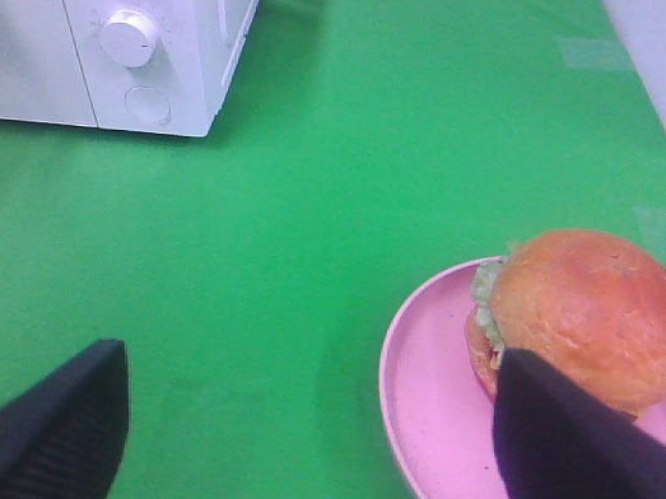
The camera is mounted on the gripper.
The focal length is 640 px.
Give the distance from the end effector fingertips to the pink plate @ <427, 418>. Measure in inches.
10.5in.
